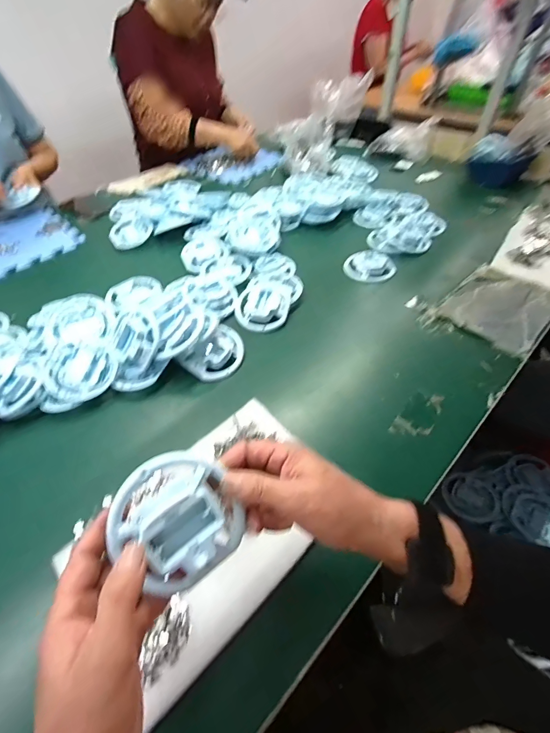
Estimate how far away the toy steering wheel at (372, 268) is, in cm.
74.3
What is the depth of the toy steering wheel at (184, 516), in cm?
26.5
